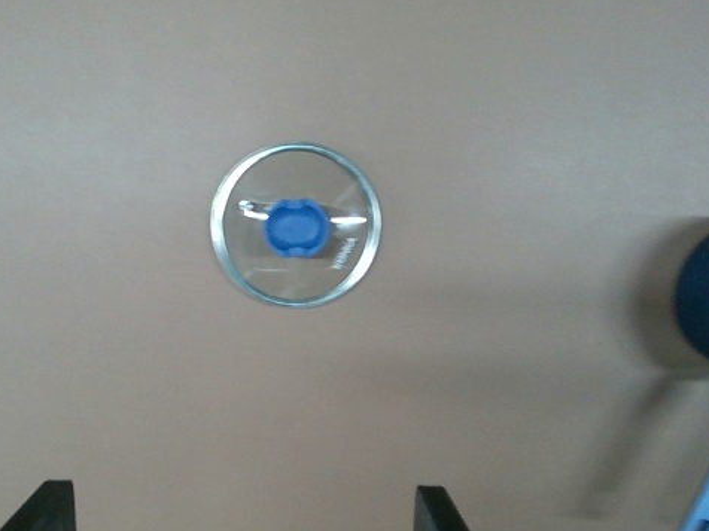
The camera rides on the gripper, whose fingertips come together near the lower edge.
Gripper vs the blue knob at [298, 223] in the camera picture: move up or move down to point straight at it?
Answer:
up
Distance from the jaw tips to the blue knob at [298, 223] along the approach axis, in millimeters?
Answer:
around 393 millimetres
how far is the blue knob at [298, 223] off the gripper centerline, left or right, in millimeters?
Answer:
right: 26 millimetres
